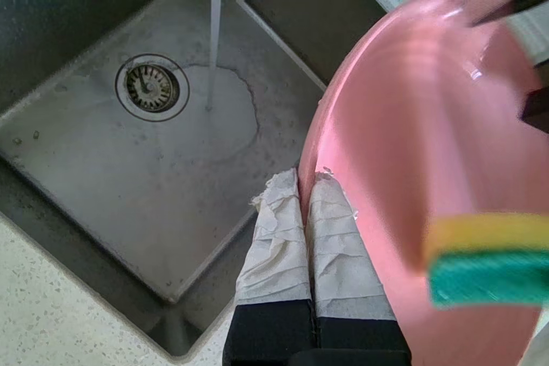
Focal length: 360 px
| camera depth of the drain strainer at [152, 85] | 595 millimetres |
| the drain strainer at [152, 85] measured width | 118 millimetres |
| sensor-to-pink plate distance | 182 millimetres |
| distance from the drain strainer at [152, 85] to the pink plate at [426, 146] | 521 millimetres |
